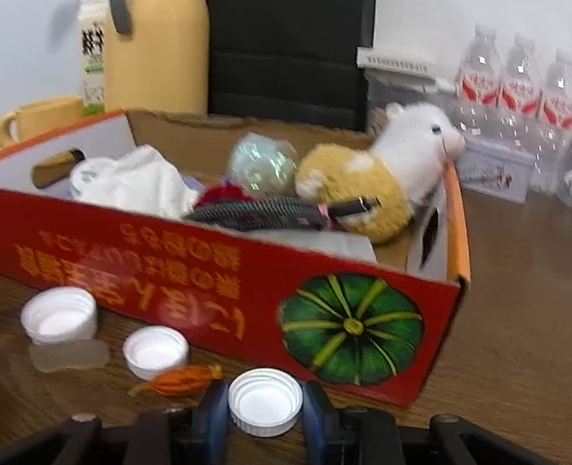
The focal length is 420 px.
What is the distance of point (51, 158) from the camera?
323 millimetres

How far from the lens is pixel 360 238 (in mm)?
232

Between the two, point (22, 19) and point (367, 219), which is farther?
point (22, 19)

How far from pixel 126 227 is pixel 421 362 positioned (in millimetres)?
141

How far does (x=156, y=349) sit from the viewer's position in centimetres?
18.6

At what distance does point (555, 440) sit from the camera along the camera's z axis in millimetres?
158

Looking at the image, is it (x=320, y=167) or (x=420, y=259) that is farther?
(x=320, y=167)

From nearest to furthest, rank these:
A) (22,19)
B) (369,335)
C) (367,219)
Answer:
(369,335) → (367,219) → (22,19)

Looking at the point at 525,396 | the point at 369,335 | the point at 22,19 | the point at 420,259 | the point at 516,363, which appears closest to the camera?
the point at 369,335

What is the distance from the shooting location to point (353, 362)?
172 mm

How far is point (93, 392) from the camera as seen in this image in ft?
0.549

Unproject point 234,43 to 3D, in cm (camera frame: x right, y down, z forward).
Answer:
(-7.1, -27.8, 56.4)

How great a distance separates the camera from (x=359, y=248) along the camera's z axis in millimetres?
222

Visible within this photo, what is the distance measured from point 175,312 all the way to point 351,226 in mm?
143

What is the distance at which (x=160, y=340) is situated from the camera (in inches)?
7.51

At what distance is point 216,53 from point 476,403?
562 mm

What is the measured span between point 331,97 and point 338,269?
43.6 cm

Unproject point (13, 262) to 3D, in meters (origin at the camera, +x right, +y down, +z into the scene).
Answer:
(-0.173, 0.014, 0.227)

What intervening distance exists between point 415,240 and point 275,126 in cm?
16.5

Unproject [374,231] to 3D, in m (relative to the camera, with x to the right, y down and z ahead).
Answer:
(0.063, -0.001, 0.295)

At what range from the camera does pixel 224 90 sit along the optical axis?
591 millimetres

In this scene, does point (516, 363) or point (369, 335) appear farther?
point (516, 363)

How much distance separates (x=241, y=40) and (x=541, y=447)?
0.585m
